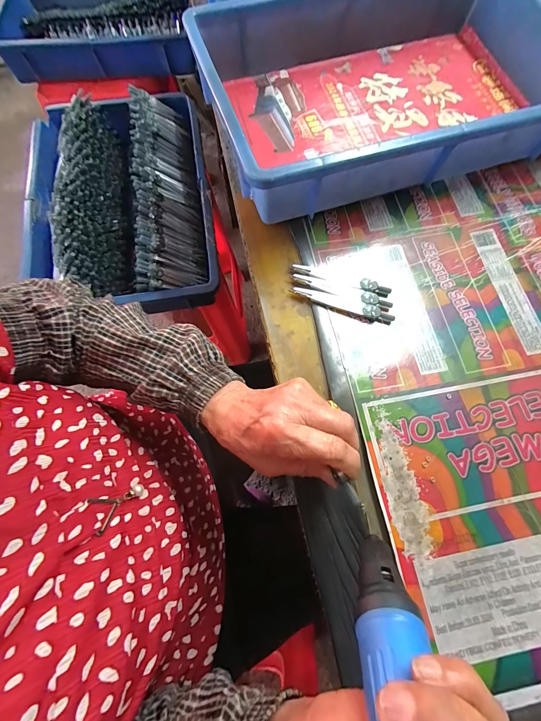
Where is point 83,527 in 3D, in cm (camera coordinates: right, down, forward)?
(-13.2, 11.8, 21.1)

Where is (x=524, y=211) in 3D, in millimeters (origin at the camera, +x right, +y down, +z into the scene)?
(308, -181, 360)

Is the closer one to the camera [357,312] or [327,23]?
[357,312]

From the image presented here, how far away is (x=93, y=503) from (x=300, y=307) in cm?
25.5

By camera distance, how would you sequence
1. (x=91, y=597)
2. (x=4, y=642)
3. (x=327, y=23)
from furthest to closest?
(x=327, y=23) → (x=91, y=597) → (x=4, y=642)

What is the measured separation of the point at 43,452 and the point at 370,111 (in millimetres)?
536

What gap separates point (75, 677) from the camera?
0.170 meters

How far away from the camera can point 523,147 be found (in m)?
0.354

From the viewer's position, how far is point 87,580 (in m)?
0.200

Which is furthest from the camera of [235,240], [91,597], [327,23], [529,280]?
[235,240]

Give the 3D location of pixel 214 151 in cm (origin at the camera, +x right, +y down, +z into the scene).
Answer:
(-23.9, -89.2, 127.1)

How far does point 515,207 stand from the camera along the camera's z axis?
1.188ft

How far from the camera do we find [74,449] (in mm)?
234

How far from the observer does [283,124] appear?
1.318ft

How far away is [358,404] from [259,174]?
9.10 inches

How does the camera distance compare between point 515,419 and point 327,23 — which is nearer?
point 515,419

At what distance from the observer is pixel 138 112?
0.517 metres

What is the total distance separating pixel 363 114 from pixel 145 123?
362 mm

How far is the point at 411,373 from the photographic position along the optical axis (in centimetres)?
29.7

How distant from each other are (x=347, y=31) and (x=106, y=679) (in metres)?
0.740

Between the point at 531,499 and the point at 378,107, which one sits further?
the point at 378,107

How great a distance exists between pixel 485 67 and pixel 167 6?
69.7cm

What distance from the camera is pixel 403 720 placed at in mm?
105
